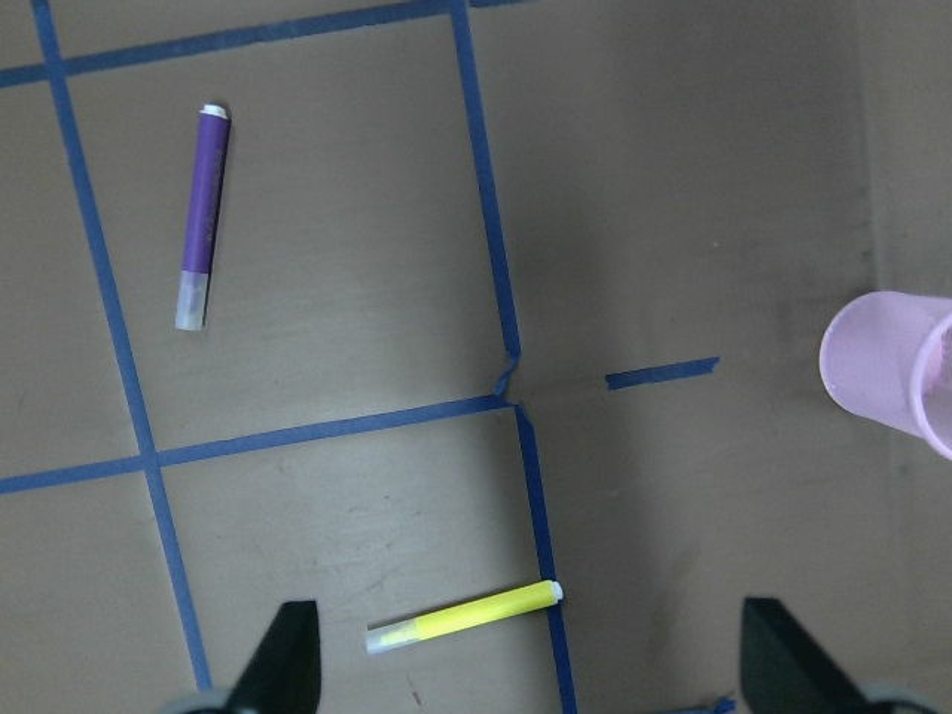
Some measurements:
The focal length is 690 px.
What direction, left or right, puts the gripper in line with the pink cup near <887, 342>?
right

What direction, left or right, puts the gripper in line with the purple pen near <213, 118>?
left

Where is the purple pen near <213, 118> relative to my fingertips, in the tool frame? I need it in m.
left 0.168 meters; up 0.173 meters; forward 0.261 meters

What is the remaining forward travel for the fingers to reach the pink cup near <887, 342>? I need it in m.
around 0.224 meters

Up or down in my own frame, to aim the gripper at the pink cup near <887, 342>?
up

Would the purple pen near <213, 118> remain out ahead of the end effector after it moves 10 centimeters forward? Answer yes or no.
yes

